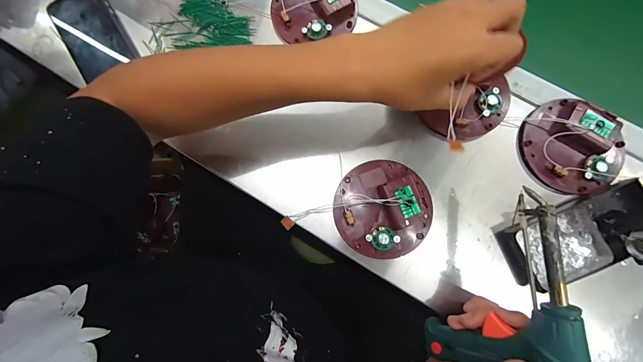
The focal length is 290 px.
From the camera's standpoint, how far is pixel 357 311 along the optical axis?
0.569m

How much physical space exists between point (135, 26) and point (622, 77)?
765 mm

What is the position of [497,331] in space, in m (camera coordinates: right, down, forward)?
(0.169, 0.144, 0.276)

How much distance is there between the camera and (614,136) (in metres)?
0.349

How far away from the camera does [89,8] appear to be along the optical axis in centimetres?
41.5

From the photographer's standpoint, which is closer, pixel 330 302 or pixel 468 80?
pixel 468 80

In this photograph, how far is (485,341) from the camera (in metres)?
0.280

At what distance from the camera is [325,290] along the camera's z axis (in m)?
0.593

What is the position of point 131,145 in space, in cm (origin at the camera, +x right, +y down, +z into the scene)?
(-16.4, -3.1, 24.7)

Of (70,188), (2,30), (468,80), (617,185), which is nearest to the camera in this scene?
(70,188)

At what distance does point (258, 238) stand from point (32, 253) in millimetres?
415

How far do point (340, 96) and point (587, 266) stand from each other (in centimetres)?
35.3

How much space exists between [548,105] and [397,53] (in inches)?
11.02

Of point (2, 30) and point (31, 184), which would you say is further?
point (2, 30)

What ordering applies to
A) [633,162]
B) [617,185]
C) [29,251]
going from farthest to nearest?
[633,162] → [617,185] → [29,251]

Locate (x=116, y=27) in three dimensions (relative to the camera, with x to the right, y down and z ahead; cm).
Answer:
(-29.4, -22.0, 40.8)

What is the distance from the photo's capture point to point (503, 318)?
0.281m

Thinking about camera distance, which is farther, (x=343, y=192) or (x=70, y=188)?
(x=343, y=192)

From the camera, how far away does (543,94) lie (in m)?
0.385

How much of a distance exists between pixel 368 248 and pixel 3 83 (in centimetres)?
88.2

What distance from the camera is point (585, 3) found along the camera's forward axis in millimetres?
445

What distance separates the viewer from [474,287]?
0.437 m

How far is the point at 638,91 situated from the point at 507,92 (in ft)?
0.787
